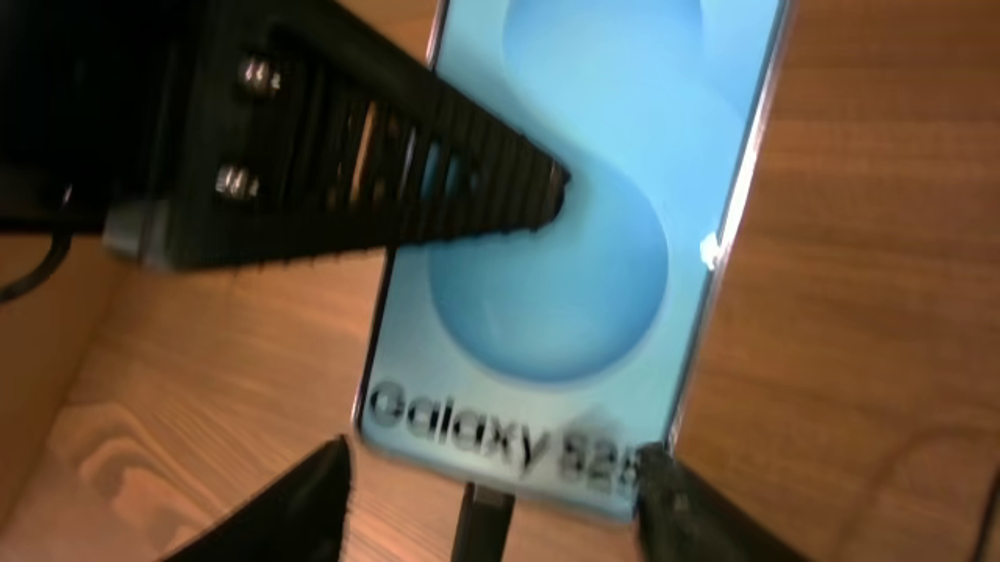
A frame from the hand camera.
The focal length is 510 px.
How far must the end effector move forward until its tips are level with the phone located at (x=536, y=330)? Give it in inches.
0.9 in.
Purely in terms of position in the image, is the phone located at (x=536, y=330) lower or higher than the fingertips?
Higher.
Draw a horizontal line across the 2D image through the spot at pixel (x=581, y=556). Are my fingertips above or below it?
Above.
